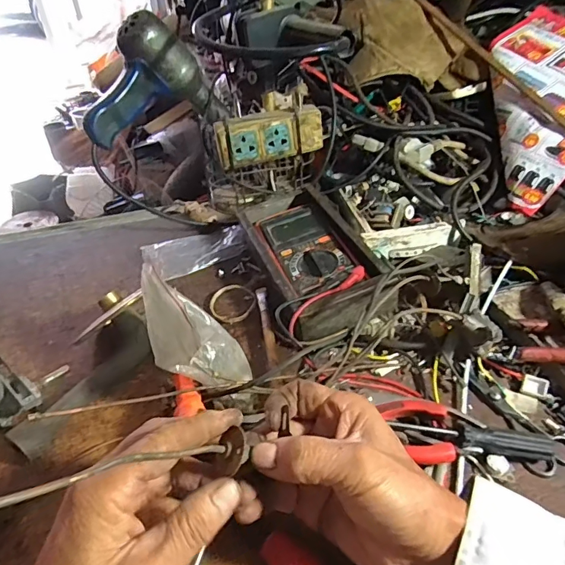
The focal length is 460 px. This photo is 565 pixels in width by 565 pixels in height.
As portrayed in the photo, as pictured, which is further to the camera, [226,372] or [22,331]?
[22,331]

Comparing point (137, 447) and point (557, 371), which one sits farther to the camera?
point (557, 371)

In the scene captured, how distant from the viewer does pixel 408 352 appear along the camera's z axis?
460 millimetres

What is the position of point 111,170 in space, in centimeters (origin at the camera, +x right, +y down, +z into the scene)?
(-72.7, -47.9, 194.8)

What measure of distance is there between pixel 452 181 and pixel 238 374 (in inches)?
14.50

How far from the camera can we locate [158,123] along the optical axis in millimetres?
1937

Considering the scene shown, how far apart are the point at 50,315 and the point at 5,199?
7.706 ft

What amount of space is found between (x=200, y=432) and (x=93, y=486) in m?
0.060

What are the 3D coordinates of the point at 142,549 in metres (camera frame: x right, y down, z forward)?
(-0.068, 0.130, 0.222)

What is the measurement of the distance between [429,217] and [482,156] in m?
0.128

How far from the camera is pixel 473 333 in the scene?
0.413 meters

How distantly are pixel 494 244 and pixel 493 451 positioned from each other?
24.7cm

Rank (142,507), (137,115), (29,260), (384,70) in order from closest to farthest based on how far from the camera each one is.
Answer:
(142,507) < (29,260) < (384,70) < (137,115)

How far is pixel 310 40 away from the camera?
49.8 centimetres

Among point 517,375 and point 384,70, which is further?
point 384,70

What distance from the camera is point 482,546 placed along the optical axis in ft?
0.804

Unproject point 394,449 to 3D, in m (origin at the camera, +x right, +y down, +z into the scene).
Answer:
(0.067, 0.099, 0.271)

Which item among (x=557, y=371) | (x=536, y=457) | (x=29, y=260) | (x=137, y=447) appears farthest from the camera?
(x=29, y=260)

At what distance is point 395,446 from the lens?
10.78 inches

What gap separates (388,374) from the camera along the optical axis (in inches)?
17.43

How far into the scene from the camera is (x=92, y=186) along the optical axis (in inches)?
71.40

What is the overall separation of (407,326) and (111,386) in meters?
0.297

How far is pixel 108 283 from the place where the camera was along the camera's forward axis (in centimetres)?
53.8
